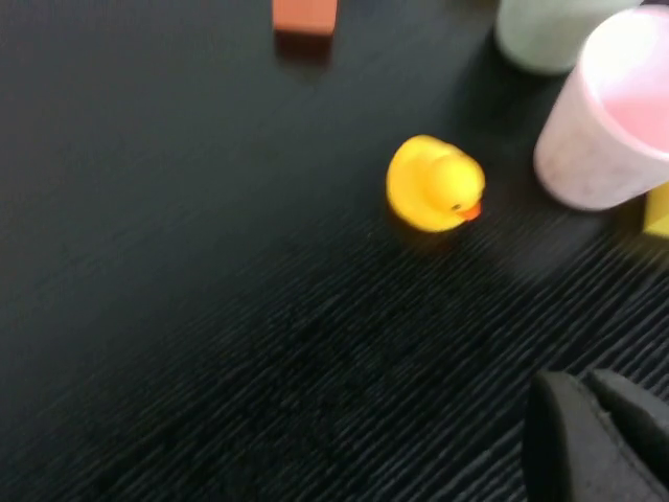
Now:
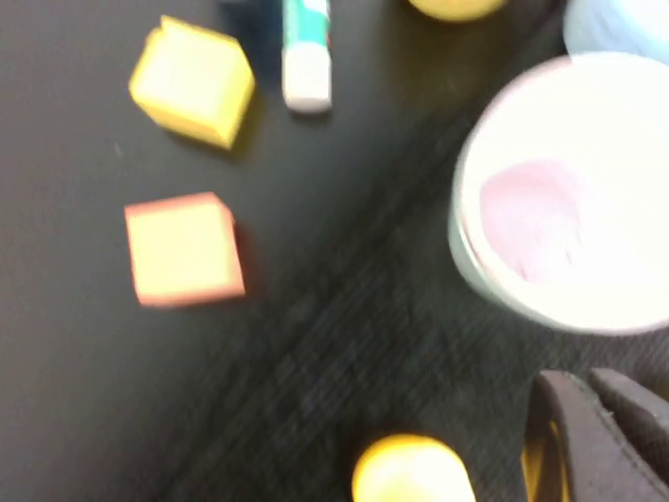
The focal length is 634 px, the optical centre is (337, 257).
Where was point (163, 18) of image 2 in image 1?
out of view
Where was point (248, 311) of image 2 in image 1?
[336, 53]
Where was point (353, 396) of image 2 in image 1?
[402, 124]
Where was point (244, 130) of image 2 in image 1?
out of view
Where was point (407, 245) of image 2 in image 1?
[464, 41]
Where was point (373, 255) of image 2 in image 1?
[438, 42]
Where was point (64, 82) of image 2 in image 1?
out of view
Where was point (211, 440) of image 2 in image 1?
[289, 126]
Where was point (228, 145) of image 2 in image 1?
out of view
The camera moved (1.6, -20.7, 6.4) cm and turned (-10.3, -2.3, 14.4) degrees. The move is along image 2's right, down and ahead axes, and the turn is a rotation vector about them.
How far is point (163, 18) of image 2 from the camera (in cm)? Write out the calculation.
Match in image 1: out of view, so can't triangulate
Depth by eye ≈ 31.4 cm
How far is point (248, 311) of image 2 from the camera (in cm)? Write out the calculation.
Match in image 1: (336, 53)
Lens distortion: small
Corrected for the turn = (336, 53) rotated by (10.3, 2.3, -14.4) degrees = (292, -76)
Parallax in y = -76 - 311 = -387 px
Pixels from centre = -76 - 257 = -333 px
Depth = (focal length · move down - pixels from centre · move ahead) / parallax = (634 · (-20.7) - (-333) · 6.4) / (-387) = (-13123.8 - (-2131.2)) / (-387) = -10992.6 / (-387) = 28.4 cm
